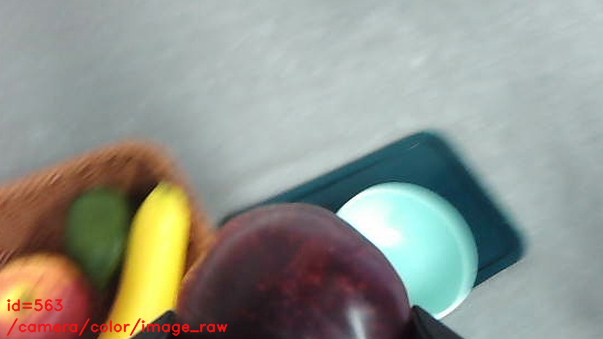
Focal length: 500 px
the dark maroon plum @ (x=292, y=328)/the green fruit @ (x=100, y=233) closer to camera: the dark maroon plum
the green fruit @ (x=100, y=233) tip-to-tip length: 0.074 meters
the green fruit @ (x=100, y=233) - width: 0.045 meters
